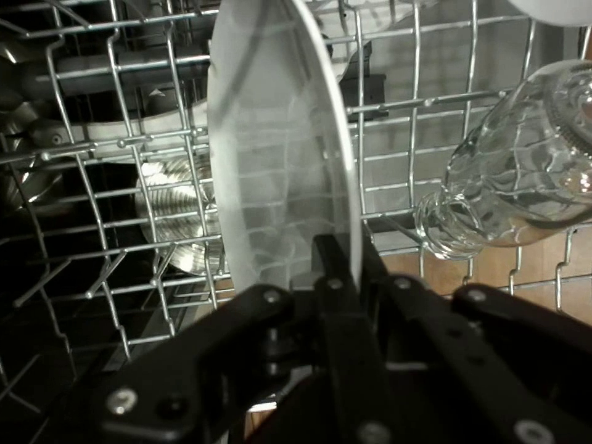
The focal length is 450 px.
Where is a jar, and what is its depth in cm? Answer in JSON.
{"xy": [551, 154], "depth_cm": 21.6}
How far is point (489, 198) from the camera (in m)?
0.26
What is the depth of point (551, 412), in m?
0.07
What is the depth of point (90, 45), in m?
0.33
